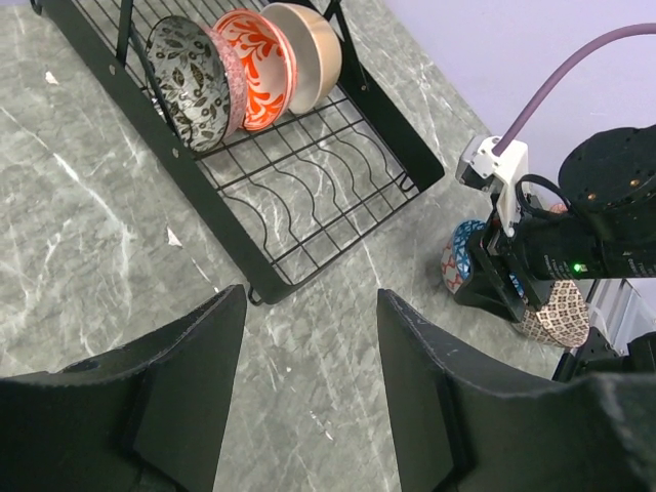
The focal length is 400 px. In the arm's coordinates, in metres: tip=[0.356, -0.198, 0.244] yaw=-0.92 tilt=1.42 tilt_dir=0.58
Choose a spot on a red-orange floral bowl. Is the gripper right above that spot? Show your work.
Red-orange floral bowl: at (257, 67)
Going straight down, the gripper lands at: (196, 392)
Gap right in the picture: about -0.003 m
Gap up in the picture: about 0.339 m
Picture right, in the arm's axes = (cos(yaw), sin(yaw)) = (cos(-0.92), sin(-0.92)) = (0.606, -0.796)
Picture up, in the arm's axes = (-sin(yaw), cos(yaw)) = (0.796, 0.606)
Move = gap right * picture right + gap up * picture up = -0.003 * (0.606, -0.796) + 0.339 * (0.796, 0.606) = (0.268, 0.208) m
New position = tip + move = (0.356, -0.198) + (0.268, 0.208) = (0.624, 0.010) m
Distance to move = sqrt(0.268^2 + 0.208^2) = 0.339 m
Lined up (within 0.02 m)? 0.339 >= 0.02, so no
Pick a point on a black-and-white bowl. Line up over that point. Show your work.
Black-and-white bowl: at (189, 82)
Going straight down, the gripper lands at: (196, 392)
Gap right in the picture: about -0.068 m
Gap up in the picture: about 0.291 m
Picture right, in the arm's axes = (cos(yaw), sin(yaw)) = (cos(-0.92), sin(-0.92)) = (0.606, -0.796)
Picture up, in the arm's axes = (-sin(yaw), cos(yaw)) = (0.796, 0.606)
Move = gap right * picture right + gap up * picture up = -0.068 * (0.606, -0.796) + 0.291 * (0.796, 0.606) = (0.190, 0.230) m
New position = tip + move = (0.356, -0.198) + (0.190, 0.230) = (0.546, 0.032) m
Distance to move = sqrt(0.190^2 + 0.230^2) = 0.298 m
Lined up before the move (within 0.02 m)? 0.298 >= 0.02, so no
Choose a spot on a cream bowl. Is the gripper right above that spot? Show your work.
Cream bowl: at (309, 52)
Going straight down, the gripper lands at: (196, 392)
Gap right in the picture: about 0.036 m
Gap up in the picture: about 0.318 m
Picture right, in the arm's axes = (cos(yaw), sin(yaw)) = (cos(-0.92), sin(-0.92)) = (0.606, -0.796)
Picture up, in the arm's axes = (-sin(yaw), cos(yaw)) = (0.796, 0.606)
Move = gap right * picture right + gap up * picture up = 0.036 * (0.606, -0.796) + 0.318 * (0.796, 0.606) = (0.275, 0.164) m
New position = tip + move = (0.356, -0.198) + (0.275, 0.164) = (0.631, -0.034) m
Distance to move = sqrt(0.275^2 + 0.164^2) = 0.320 m
Lined up (within 0.02 m)? 0.320 >= 0.02, so no
